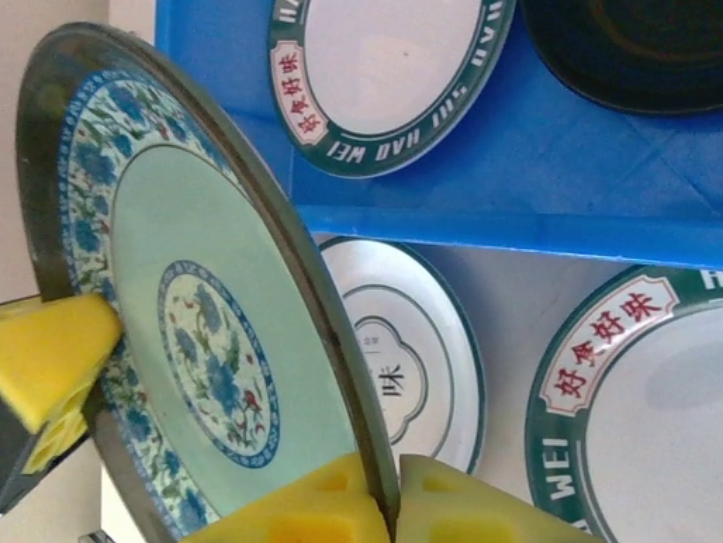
**What depth does the camera see the point at 267,132 at? Use a full sentence.**
The point at 267,132 appears at a camera distance of 373 millimetres.

**Depth to the point at 484,201, please. Answer in a sentence.**
The distance from the camera to the point at 484,201 comes out to 282 millimetres.

**Going by depth from the camera, is the point at 698,132 the nearer one relative to the point at 65,425?**
nope

**Which is closer to the camera if you compare the point at 583,73 and the point at 73,460? Use a full sentence.**
Between the point at 583,73 and the point at 73,460, the one more in the foreground is the point at 583,73.

**How far does the camera sit from the point at 604,152? Use a full sentence.**
The point at 604,152 appears at a camera distance of 238 millimetres.

**Estimate how far the point at 73,460 lies from the point at 484,201 in the physical scene. Use a full sentence.**
The distance from the point at 484,201 to the point at 73,460 is 646 millimetres.

**The point at 267,132 is how far from the point at 65,425? Use a full sentence.**
The distance of the point at 65,425 from the point at 267,132 is about 241 millimetres.

**How much is the distance from the point at 698,132 to the point at 604,152? Use a full sentence.**
The point at 698,132 and the point at 604,152 are 37 millimetres apart.

